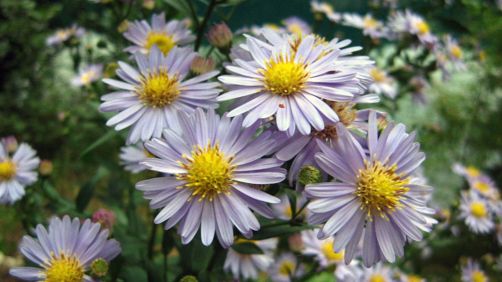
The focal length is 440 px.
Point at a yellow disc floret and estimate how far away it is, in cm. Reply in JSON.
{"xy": [207, 172], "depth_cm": 9.1}
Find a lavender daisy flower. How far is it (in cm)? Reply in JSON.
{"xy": [291, 81], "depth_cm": 9.5}
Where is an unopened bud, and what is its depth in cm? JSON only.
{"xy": [220, 37], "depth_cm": 11.3}
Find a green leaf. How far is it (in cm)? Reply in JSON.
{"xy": [247, 248], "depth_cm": 12.2}
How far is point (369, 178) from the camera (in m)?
0.09
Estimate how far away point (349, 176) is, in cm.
8.9
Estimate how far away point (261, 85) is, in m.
0.10
